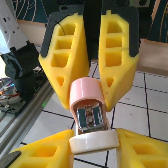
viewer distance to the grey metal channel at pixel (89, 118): 0.079 m
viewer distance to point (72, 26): 0.102 m
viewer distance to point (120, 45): 0.095 m
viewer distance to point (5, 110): 0.383 m
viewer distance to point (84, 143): 0.066 m
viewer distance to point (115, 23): 0.097 m
